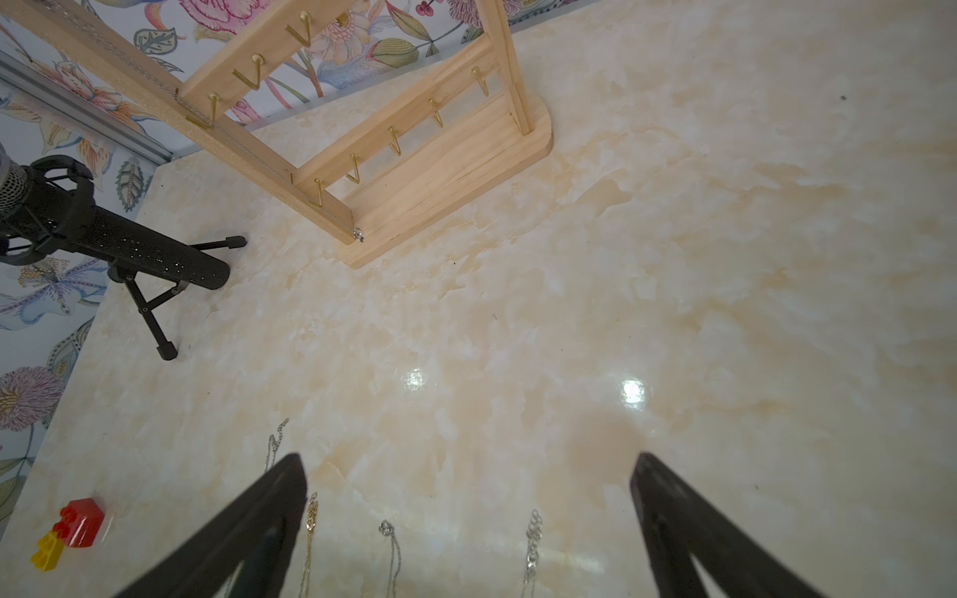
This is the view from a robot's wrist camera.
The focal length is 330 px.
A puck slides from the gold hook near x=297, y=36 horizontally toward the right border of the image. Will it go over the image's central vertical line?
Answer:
yes
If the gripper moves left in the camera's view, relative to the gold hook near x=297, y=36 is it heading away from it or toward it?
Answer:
toward it
